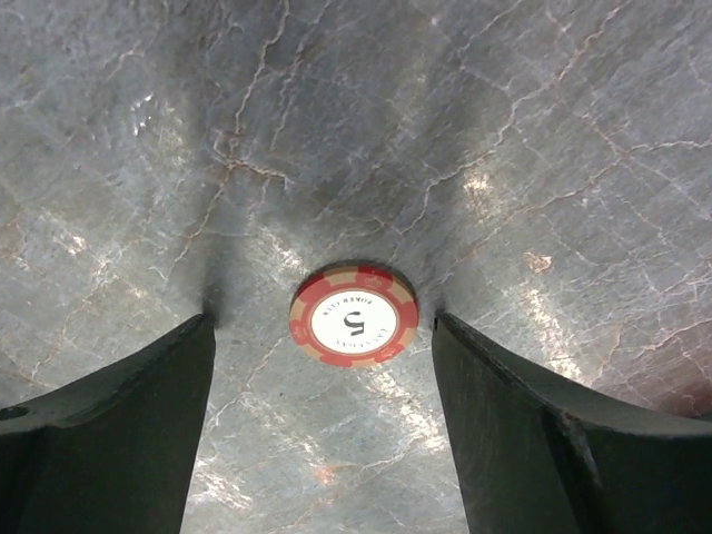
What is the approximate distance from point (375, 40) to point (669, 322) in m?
0.13

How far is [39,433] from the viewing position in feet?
0.19

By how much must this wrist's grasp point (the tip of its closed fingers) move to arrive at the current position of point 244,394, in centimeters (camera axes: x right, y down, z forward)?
(-3.0, 2.9, 2.1)

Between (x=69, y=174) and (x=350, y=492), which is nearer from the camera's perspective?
(x=69, y=174)

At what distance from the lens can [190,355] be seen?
0.397 feet

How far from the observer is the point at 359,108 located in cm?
11.2

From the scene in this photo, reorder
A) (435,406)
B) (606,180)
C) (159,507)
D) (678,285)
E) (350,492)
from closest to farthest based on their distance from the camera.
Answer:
(159,507) → (606,180) → (678,285) → (435,406) → (350,492)

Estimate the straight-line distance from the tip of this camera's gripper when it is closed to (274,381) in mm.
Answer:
34

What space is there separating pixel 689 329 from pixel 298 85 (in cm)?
14.4

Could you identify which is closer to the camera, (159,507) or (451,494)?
(159,507)

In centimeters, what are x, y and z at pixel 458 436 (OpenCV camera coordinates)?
(2.6, 4.3, 12.3)

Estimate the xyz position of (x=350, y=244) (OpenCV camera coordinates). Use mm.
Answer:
(-2, -6, 135)

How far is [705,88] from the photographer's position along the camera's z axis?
0.373 feet

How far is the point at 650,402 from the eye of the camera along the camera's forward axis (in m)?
0.18

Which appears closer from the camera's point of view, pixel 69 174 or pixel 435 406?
pixel 69 174

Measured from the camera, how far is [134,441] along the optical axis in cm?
8.6

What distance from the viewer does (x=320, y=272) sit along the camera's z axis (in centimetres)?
14.0

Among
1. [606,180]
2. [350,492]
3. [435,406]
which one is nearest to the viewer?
[606,180]

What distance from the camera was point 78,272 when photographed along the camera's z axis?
136 millimetres

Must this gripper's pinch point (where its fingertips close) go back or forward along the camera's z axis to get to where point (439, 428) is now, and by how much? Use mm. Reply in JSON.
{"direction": "forward", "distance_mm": 37}

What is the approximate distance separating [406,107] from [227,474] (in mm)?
167

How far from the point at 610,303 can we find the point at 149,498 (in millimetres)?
137

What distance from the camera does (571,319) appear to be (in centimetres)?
15.5

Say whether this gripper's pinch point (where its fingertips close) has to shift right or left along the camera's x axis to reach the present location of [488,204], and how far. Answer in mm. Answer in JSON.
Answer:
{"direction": "right", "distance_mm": 45}

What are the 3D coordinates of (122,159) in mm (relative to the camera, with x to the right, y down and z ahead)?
(-58, -27, 117)

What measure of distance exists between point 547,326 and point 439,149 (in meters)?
0.07

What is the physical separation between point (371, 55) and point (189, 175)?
5.3cm
